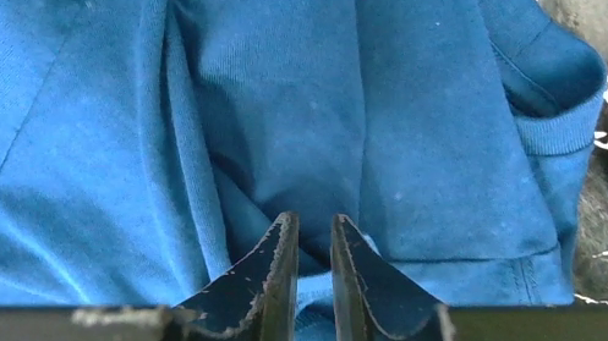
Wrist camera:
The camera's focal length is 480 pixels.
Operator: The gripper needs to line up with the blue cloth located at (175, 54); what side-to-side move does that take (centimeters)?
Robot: 4 centimeters to the left to line up with the blue cloth located at (175, 54).
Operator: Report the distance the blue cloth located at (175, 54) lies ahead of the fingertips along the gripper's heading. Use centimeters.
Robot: Looks like 4 centimeters.
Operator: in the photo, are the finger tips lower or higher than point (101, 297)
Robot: The finger tips are higher in the photo.
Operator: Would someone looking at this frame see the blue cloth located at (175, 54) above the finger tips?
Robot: Yes.
